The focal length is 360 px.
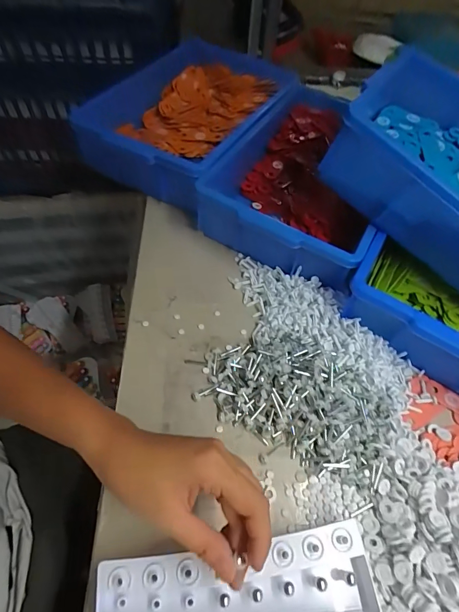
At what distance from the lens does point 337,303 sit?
0.47 m

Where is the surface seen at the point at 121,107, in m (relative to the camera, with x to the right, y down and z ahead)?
(-0.202, -0.371, 0.663)

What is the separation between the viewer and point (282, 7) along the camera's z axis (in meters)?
0.85

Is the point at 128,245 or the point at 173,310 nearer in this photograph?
the point at 173,310

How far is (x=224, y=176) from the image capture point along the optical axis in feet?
1.78

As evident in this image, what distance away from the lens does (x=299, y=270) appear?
502 mm

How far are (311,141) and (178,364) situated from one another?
461 mm

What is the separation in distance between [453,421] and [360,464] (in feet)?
0.45

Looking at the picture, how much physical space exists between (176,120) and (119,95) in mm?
109

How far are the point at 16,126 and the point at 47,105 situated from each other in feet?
0.37

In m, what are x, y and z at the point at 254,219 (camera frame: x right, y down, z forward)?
(0.032, -0.111, 0.453)

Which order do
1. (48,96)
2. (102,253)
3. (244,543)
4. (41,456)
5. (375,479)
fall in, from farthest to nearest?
(102,253)
(48,96)
(41,456)
(375,479)
(244,543)

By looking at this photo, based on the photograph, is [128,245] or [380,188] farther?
[128,245]

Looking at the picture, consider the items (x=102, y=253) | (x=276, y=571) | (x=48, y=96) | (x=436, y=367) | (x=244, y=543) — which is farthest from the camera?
(x=102, y=253)

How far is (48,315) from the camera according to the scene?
1230 millimetres

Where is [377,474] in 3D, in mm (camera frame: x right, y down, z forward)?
(154, 176, 371)

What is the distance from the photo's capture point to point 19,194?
1038mm

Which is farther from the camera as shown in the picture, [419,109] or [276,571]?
[419,109]

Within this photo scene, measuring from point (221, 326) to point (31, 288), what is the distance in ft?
3.32

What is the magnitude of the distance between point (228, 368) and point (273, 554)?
18.8 centimetres

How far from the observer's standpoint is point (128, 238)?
3.646 ft

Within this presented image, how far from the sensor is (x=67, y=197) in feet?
3.34

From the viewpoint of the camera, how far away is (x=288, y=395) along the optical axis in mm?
388
